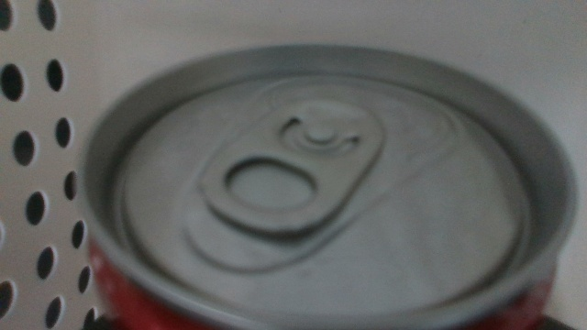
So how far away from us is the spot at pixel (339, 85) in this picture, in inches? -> Maybe 6 inches.
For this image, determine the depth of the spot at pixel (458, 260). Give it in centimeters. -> Around 15 centimeters.
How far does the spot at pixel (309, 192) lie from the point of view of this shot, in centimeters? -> Depth: 15 centimeters.
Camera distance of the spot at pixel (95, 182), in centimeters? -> Somewhere near 15 centimeters.
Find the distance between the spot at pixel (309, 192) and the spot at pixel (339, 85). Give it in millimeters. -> Looks like 41 millimeters.
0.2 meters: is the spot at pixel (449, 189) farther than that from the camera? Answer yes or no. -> No.
